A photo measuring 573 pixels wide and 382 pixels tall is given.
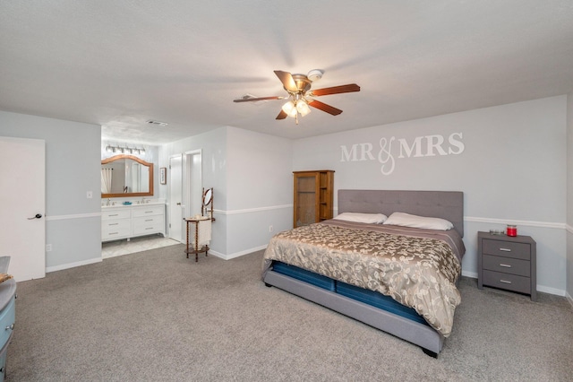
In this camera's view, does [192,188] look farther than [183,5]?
Yes

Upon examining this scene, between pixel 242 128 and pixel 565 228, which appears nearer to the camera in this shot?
pixel 565 228

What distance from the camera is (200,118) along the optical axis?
156 inches

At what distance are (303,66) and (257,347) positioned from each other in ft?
8.22

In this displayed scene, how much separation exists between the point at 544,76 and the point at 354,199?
293 centimetres

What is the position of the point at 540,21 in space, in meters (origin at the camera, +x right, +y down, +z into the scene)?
(1.68, -1.12, 1.62)

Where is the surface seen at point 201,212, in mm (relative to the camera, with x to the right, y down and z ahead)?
(-1711, 444, 4957)

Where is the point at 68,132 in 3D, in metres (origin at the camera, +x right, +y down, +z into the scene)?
(-3.61, -0.97, 4.05)

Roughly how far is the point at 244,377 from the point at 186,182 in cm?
460

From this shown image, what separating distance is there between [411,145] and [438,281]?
275cm

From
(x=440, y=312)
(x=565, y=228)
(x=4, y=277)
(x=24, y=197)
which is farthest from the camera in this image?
(x=24, y=197)

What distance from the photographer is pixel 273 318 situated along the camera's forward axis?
2.54 metres

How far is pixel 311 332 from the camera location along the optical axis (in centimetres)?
231

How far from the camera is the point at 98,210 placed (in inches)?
173

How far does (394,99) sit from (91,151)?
495cm

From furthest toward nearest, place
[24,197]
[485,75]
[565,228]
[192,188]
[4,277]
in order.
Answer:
[192,188] > [24,197] > [565,228] > [485,75] > [4,277]

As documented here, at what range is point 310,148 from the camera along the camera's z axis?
18.3ft

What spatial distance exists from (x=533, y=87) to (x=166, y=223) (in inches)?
282

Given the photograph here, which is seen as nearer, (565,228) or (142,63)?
(142,63)

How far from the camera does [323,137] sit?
5336 mm

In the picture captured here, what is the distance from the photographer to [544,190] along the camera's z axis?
10.2ft

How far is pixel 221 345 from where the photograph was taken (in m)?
2.12

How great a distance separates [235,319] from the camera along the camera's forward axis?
8.29 feet
